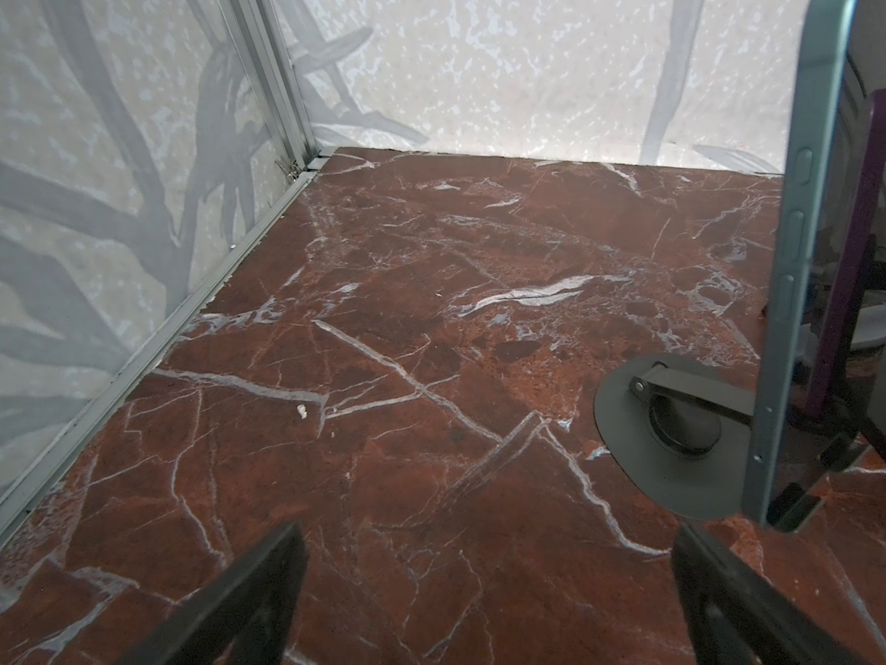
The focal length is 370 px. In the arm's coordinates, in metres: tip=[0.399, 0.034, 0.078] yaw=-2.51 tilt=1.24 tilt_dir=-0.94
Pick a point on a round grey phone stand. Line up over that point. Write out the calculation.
Round grey phone stand: pixel (666, 438)
Where the gripper would land: (489, 607)
Error right in the image ≈ 0.089 m
Error up in the image ≈ 0.064 m
Image right, in the arm's axes = (cos(yaw), sin(yaw)) = (cos(-2.51), sin(-2.51)) = (-0.807, -0.590)
Image up, in the arm's axes = (-sin(yaw), cos(yaw)) = (0.590, -0.807)
Move = error right · image right + error up · image up = 0.089 · (-0.807, -0.590) + 0.064 · (0.590, -0.807) = (-0.034, -0.104) m
New position = tip + move = (0.399, 0.034) + (-0.034, -0.104) = (0.365, -0.070) m
Distance to move = √((-0.034)² + (-0.104)²) = 0.109 m
Lined up already (within 0.02 m)? 0.109 ≥ 0.02, so no
